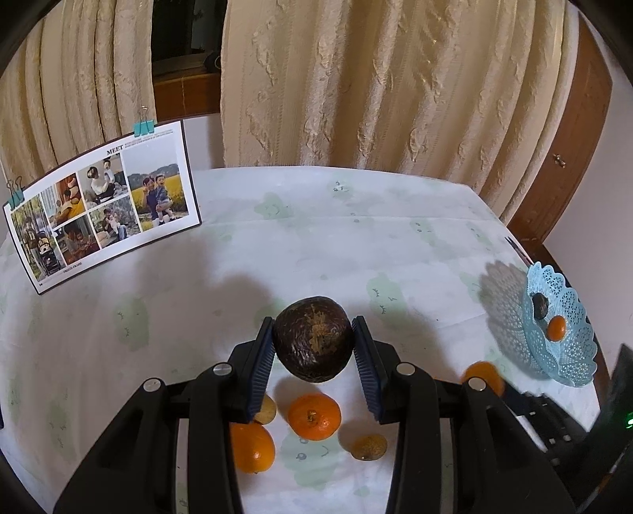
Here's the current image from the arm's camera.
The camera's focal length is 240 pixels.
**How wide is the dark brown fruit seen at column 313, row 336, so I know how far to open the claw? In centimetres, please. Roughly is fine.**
4cm.

